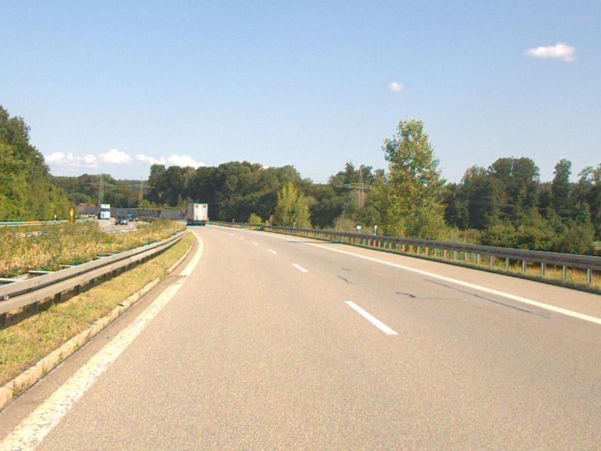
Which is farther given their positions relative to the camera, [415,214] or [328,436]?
[415,214]

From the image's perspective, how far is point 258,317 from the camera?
16.4 m

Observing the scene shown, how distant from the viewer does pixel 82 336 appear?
41.4ft

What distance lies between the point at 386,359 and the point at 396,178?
59.9 metres

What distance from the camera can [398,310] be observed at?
18126mm

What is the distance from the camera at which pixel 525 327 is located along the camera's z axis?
50.2 feet

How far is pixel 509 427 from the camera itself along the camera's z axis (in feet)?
26.1

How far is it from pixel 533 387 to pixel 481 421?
1.95 m

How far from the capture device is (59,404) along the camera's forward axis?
28.2 feet

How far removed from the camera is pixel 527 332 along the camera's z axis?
14.8m

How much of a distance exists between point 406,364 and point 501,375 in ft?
3.58

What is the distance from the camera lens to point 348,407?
28.6 ft

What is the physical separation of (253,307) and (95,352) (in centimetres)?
666

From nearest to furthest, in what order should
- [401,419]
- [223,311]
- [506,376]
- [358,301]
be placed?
[401,419] < [506,376] < [223,311] < [358,301]

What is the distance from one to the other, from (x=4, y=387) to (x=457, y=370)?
4.59 m

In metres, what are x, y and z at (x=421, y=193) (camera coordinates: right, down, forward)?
(7.97, -2.01, 70.37)

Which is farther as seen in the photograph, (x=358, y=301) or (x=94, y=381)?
(x=358, y=301)

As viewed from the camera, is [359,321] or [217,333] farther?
[359,321]

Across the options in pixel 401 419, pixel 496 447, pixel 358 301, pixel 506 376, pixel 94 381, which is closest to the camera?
pixel 496 447

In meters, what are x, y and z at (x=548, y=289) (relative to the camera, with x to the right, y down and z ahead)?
(5.53, 1.35, 23.87)

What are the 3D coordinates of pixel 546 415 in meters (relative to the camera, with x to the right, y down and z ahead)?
(1.94, 1.43, 8.43)

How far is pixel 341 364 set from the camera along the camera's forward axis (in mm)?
11174

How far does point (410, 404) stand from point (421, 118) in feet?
207
